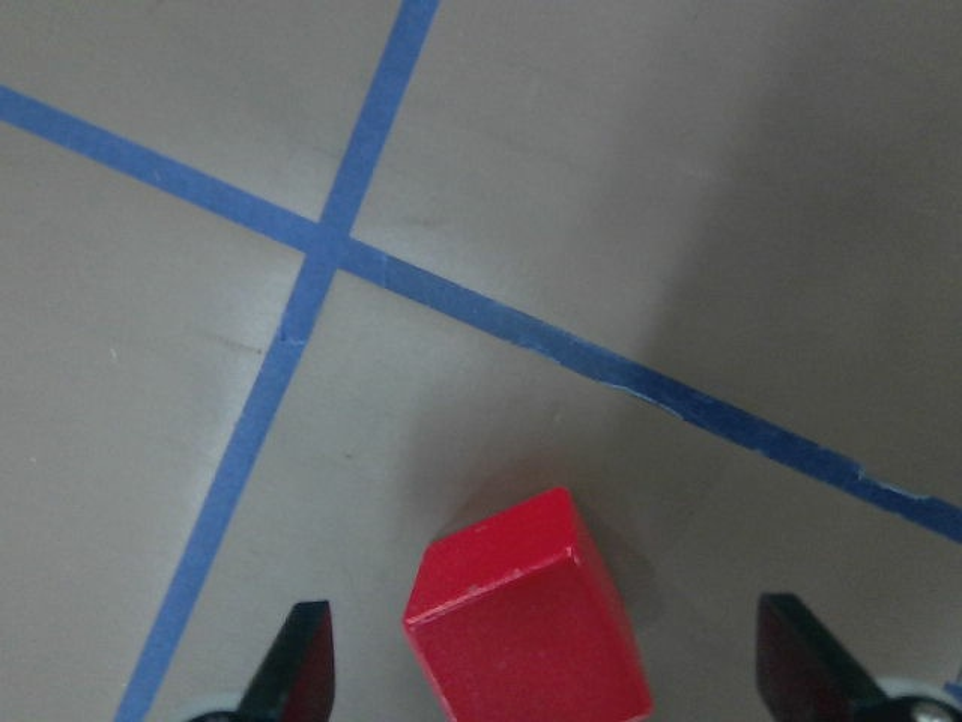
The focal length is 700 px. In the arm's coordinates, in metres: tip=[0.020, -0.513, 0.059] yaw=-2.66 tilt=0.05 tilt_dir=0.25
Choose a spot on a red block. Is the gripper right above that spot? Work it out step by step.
Red block: pixel (528, 626)
Spot straight below the gripper: (538, 591)
Offset right in the image ≈ -0.002 m
Offset up in the image ≈ -0.009 m
Image right, in the arm's axes = (cos(yaw), sin(yaw)) = (cos(-2.66), sin(-2.66)) = (-0.886, -0.463)
Image up, in the arm's axes = (-sin(yaw), cos(yaw)) = (0.463, -0.886)
Move = offset right × image right + offset up × image up = -0.002 × (-0.886, -0.463) + (-0.009) × (0.463, -0.886) = (-0.002, 0.009) m
New position = tip + move = (0.020, -0.513) + (-0.002, 0.009) = (0.018, -0.504) m
Distance to move = √((-0.002)² + 0.009²) = 0.009 m
Lined up (within 0.02 m)? 0.009 < 0.02, so yes
